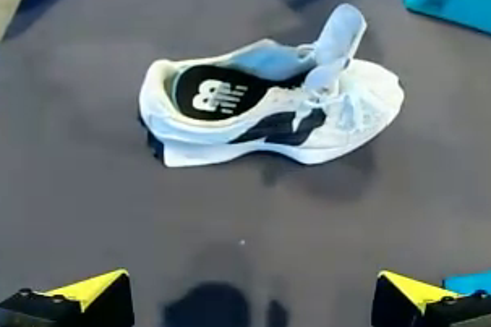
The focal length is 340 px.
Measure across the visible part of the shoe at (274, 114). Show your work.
Actual size ≈ 12.3 cm
Edge pixels: (253, 44), (287, 155)
Size in the image = √((287 - 253)² + (155 - 44)²) = 116 px
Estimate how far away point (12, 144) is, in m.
0.36
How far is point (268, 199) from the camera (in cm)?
36.8
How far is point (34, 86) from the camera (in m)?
0.39
